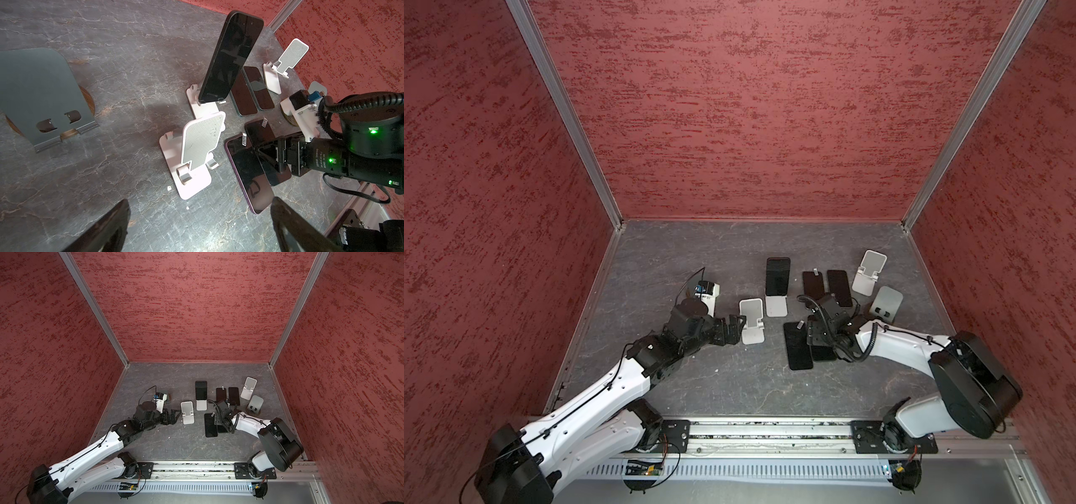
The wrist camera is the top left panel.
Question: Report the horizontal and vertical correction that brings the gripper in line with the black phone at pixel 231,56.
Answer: 5.4 centimetres right and 7.7 centimetres up

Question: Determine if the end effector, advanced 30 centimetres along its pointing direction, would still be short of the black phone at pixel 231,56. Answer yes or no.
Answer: no

